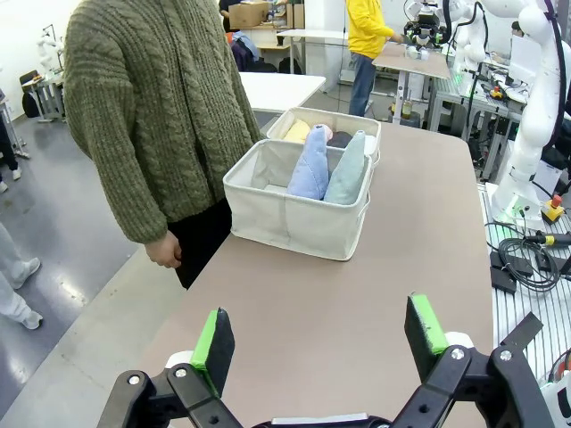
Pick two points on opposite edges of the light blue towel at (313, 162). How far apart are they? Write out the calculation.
Actual size ≈ 6.4 cm
Edge pixels: (300, 157), (327, 168)
Size in pixels = √((327 - 300)² + (168 - 157)²) = 29 px
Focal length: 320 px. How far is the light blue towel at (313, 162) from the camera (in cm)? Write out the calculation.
Distance from the camera = focal length × actual size / size in pixels = 320 × 6.4 / 29 = 70.6 cm
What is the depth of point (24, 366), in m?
1.229
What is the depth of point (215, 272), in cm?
64.3
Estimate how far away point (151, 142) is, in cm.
60.1
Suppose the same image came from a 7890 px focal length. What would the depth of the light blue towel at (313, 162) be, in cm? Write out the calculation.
Distance from the camera = focal length × actual size / size in pixels = 7890 × 6.4 / 29 = 1741.2 cm
